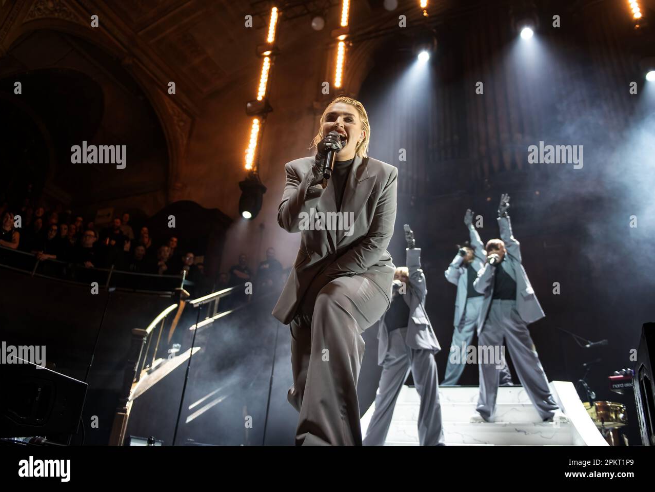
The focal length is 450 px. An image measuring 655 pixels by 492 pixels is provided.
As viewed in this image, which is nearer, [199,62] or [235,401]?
[235,401]

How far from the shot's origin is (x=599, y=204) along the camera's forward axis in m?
7.78

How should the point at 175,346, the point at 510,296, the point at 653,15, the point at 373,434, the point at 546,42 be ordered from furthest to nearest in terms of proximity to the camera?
the point at 546,42 → the point at 653,15 → the point at 175,346 → the point at 510,296 → the point at 373,434

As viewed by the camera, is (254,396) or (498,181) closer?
(254,396)

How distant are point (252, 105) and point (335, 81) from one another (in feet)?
5.48

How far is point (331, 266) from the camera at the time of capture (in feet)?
5.67

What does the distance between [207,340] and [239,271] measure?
191cm

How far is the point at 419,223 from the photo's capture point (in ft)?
29.7

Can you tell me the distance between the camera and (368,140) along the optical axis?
80.1 inches

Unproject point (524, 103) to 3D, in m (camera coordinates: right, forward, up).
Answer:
(4.00, 9.07, 2.88)

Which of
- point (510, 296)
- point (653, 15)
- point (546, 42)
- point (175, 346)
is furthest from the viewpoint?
point (546, 42)

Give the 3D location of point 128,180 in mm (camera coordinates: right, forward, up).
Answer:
(-5366, 12024, 1779)

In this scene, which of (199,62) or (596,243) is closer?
(596,243)

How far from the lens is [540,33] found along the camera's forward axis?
31.7 ft

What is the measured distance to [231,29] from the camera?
1035cm

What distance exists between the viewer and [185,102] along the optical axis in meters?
11.0

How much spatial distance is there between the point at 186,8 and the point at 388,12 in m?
4.45

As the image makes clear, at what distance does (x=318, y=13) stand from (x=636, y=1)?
5827 millimetres

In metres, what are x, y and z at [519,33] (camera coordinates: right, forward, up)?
(4.14, 9.61, 4.57)

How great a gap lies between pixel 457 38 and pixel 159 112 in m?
7.34

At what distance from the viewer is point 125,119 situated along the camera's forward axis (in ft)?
37.5

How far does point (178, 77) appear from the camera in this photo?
10.7m

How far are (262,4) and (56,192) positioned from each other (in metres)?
7.49
